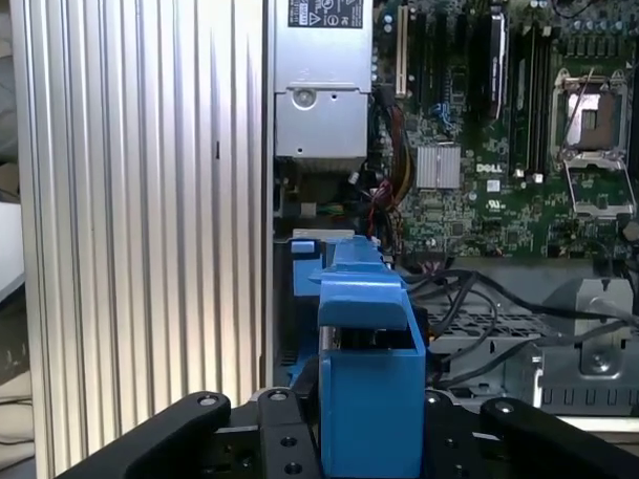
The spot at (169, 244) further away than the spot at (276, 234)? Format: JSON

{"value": true}

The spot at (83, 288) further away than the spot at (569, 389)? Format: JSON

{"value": true}

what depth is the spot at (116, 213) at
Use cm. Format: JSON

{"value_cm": 44.2}

